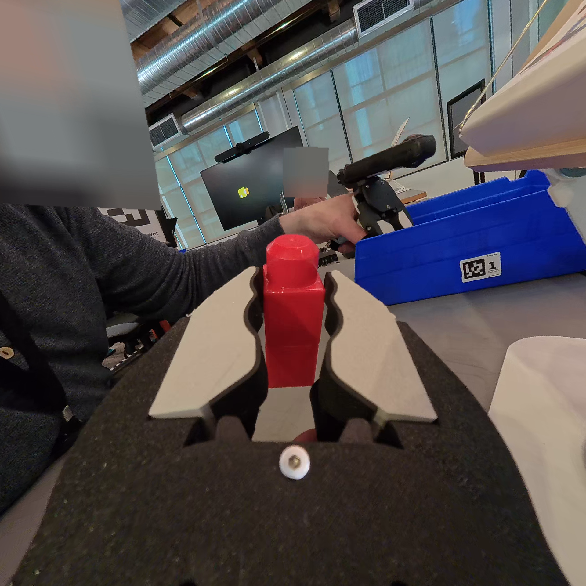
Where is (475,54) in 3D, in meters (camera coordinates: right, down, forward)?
(2.709, -3.535, 3.639)

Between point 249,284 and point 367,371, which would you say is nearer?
point 367,371

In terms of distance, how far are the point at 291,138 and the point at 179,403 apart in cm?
395.0

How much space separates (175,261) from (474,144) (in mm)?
426

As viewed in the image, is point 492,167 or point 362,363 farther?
point 492,167

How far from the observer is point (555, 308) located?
23.7 centimetres

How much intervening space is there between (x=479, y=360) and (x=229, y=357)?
22.6cm

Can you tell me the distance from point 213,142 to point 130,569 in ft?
19.79

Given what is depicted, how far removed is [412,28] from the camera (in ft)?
11.93

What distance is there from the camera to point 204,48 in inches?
105.62

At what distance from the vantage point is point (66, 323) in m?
0.30

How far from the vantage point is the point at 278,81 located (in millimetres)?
3817

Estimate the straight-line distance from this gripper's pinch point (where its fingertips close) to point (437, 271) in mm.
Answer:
245

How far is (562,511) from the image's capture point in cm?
11.2

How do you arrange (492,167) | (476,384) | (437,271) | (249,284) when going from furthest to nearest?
(437,271)
(476,384)
(492,167)
(249,284)

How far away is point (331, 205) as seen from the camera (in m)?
0.38

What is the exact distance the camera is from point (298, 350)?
0.14 m

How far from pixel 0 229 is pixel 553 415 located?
1.638 feet

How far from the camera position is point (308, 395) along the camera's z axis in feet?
0.77

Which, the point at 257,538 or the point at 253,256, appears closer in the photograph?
the point at 257,538

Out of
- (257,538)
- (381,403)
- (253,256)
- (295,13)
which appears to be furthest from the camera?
(295,13)

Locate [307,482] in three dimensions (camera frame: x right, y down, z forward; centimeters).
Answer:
(0.3, 3.6, 4.6)

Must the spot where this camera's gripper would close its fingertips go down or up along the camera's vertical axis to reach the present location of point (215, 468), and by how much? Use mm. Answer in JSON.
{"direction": "down", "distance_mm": 45}

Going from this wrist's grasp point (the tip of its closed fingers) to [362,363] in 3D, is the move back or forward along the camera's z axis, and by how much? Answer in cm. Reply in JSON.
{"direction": "back", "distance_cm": 6.8}

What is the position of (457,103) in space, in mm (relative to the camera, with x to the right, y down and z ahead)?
(922, -1063, 1382)

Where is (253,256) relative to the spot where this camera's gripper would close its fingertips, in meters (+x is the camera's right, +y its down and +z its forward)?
(-0.067, -0.051, 0.274)

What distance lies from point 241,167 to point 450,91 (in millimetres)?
3499
